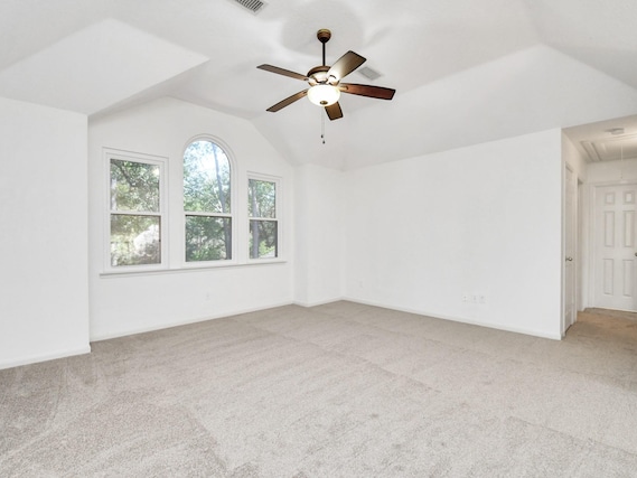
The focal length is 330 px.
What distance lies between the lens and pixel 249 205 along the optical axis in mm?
5551

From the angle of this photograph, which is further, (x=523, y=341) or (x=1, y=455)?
(x=523, y=341)

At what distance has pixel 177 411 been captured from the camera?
7.84ft

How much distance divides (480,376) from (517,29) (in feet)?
10.1

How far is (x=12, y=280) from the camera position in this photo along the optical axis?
3.25 metres

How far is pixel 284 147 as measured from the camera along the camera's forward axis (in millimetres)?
5649

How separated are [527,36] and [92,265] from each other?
5161mm

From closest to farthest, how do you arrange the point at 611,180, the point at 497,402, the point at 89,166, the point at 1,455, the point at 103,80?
the point at 1,455 → the point at 497,402 → the point at 103,80 → the point at 89,166 → the point at 611,180

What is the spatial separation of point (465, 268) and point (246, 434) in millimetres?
3772

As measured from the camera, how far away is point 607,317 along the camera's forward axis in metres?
4.87

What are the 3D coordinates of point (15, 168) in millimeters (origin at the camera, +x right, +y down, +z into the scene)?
(-2884, -673, 3245)

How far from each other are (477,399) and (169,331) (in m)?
3.65

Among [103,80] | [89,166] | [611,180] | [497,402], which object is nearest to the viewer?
[497,402]

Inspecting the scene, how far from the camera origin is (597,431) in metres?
2.08

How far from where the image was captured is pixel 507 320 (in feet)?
14.1

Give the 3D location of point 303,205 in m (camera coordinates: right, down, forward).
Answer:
(-0.25, -0.60, 5.96)

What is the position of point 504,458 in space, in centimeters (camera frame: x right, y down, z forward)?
(105, 123, 184)

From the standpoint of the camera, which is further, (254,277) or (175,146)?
(254,277)

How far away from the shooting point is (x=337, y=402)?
8.18 feet

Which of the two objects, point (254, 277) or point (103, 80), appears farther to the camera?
point (254, 277)

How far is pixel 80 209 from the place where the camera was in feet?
11.8

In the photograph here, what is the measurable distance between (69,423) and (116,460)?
649 millimetres

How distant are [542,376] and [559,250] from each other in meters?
1.73
